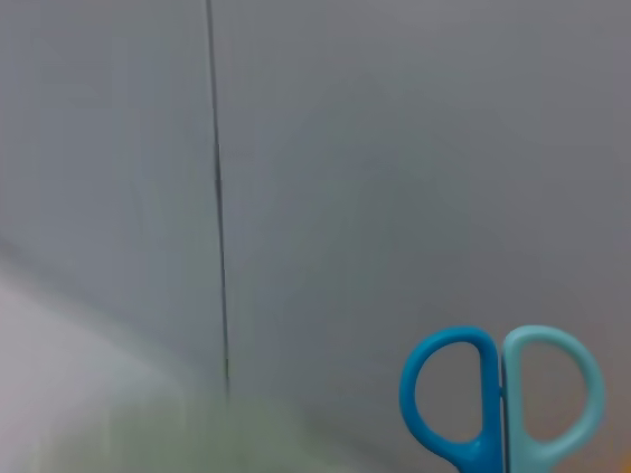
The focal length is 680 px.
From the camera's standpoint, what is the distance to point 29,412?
0.597m

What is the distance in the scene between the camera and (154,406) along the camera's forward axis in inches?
20.96

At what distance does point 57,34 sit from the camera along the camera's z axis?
0.612 metres

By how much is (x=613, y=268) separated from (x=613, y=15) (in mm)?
139

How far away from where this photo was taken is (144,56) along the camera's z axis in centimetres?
55.5

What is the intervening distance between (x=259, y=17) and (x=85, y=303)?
411mm

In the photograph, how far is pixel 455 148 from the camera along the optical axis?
1.360 feet

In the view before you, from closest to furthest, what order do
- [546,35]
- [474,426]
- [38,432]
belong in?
1. [546,35]
2. [474,426]
3. [38,432]

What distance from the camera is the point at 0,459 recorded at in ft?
1.798

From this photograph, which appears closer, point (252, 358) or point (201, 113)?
point (201, 113)

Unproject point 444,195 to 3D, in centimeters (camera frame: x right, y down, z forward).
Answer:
(8.3, -2.7, 43.1)

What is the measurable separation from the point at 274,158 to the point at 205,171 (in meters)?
0.080

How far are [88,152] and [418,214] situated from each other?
1.162ft

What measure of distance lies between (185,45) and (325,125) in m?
0.137

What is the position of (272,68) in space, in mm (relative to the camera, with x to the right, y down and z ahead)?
(-30, -118, 479)

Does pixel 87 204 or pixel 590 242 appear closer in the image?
pixel 590 242

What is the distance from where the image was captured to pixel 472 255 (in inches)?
17.08

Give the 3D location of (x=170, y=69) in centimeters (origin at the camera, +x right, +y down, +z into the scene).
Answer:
(-11.5, -13.2, 54.3)

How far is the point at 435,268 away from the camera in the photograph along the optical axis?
0.455 metres

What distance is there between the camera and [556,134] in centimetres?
37.4

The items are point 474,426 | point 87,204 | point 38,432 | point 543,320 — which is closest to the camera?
point 543,320

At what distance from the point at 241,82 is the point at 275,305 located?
18.5cm

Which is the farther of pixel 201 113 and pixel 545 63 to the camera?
pixel 201 113
